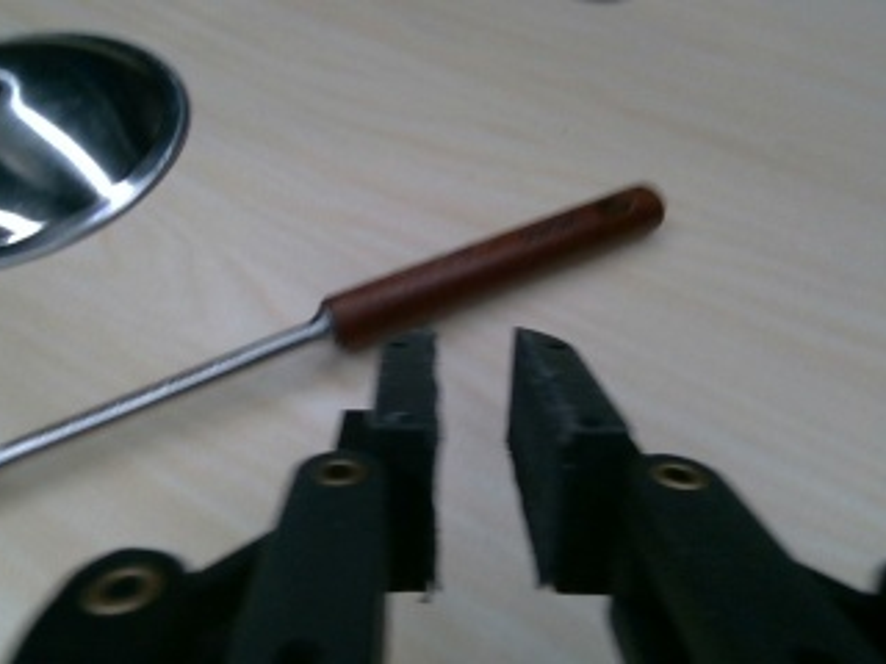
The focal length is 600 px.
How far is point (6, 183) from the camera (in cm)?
22.7
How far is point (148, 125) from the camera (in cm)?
25.2
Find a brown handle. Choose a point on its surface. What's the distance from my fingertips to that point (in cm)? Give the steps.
Where the fingertips would meet: at (459, 367), depth ~ 11.2 cm
Brown handle: at (397, 300), depth ~ 18.9 cm
Ahead = object depth - fingertip depth = 18.9 - 11.2 = 7.7 cm
Right of the fingertips ~ -1.3 cm
Down from the fingertips ~ -1.6 cm
Total distance = sqrt(ahead**2 + right**2 + down**2) = sqrt(7.7**2 + (-1.3)**2 + (-1.6)**2) = 8.0 cm
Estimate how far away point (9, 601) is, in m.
0.152
